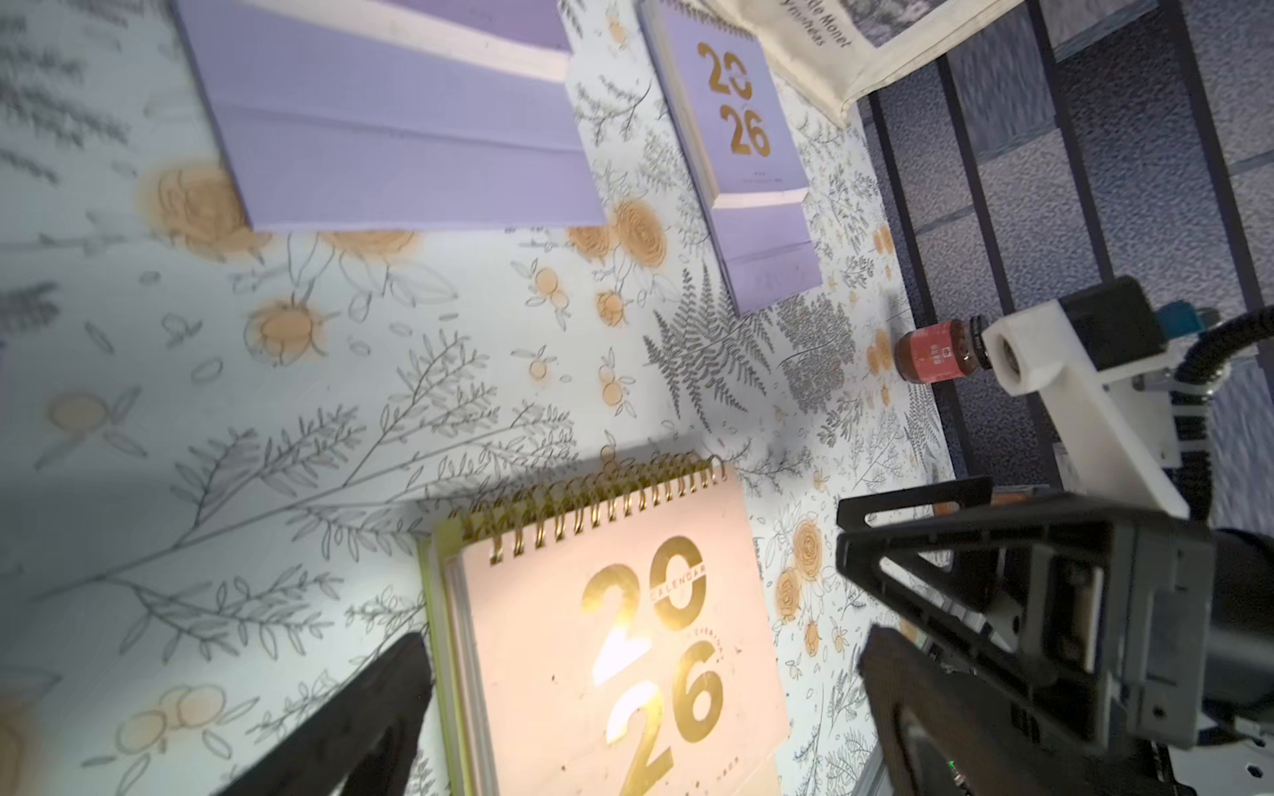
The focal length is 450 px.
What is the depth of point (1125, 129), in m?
0.49
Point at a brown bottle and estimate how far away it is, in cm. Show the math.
Location: (939, 352)
Opposite edges: (937, 324), (948, 379)
Apparent size = sqrt((948 - 937)**2 + (379 - 324)**2) = 56 px
Real size ~ 5.9 cm
Depth = focal length * real size / apparent size = 450 * 5.9 / 56 = 47.4 cm
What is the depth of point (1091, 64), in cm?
49.9
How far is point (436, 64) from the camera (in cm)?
19.9
